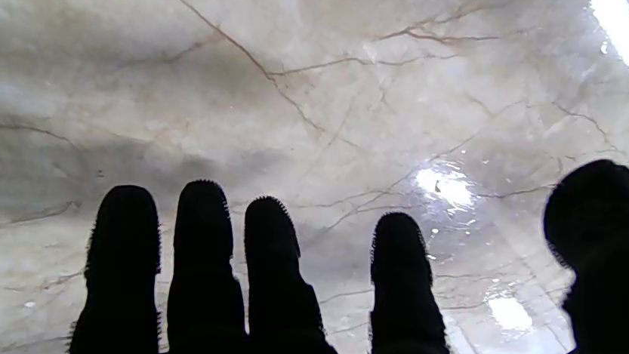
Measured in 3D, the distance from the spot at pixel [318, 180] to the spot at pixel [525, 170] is 16.4 cm.
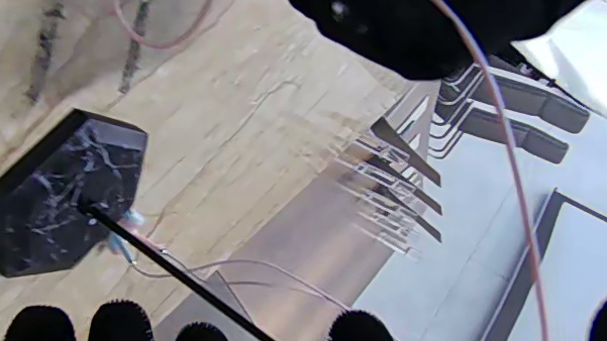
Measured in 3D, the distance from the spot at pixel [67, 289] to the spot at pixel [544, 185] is 92.5 cm.
